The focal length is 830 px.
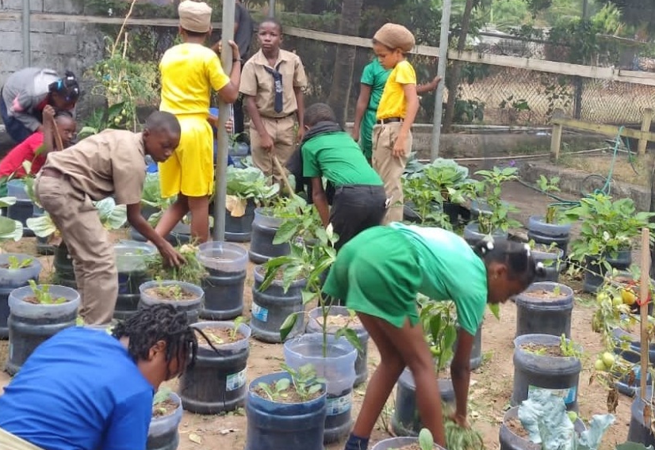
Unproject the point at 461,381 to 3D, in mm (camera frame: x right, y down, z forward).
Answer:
(516, 605, 3236)

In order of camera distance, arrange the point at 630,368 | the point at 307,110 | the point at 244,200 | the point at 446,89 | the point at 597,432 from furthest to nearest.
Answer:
1. the point at 446,89
2. the point at 244,200
3. the point at 307,110
4. the point at 630,368
5. the point at 597,432

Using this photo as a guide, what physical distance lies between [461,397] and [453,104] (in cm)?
455

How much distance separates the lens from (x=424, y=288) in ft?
10.1

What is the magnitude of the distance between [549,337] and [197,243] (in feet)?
7.71

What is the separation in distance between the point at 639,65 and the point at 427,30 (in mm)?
2094

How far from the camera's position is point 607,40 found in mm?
6376

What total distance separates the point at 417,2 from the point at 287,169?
2.78 m

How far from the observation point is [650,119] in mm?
6114

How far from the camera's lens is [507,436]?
324 centimetres

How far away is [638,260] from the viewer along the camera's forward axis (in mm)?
5885

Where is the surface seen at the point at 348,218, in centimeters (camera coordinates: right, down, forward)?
(12, -4, 480)

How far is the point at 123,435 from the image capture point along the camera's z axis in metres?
2.34

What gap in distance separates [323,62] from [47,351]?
6.50 metres

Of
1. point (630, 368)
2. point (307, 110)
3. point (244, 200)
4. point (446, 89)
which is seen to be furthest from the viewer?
point (446, 89)

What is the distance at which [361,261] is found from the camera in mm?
3076

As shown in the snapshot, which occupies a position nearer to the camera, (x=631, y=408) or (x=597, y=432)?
(x=597, y=432)

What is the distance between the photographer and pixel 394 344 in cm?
318

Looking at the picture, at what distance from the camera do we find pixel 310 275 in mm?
3649

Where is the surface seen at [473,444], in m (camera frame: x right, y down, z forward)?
(0.58, 0.87, 3.32)

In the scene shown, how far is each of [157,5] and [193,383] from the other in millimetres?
6803

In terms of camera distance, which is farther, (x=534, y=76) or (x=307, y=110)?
(x=534, y=76)

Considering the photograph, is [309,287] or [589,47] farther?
[589,47]
